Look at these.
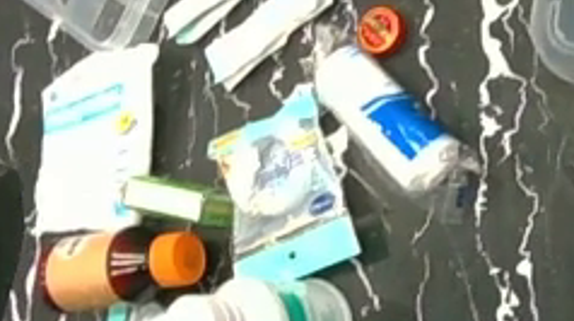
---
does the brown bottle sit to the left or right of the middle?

left

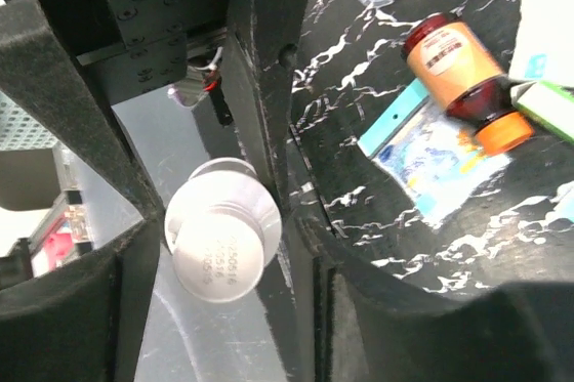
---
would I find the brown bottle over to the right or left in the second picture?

right

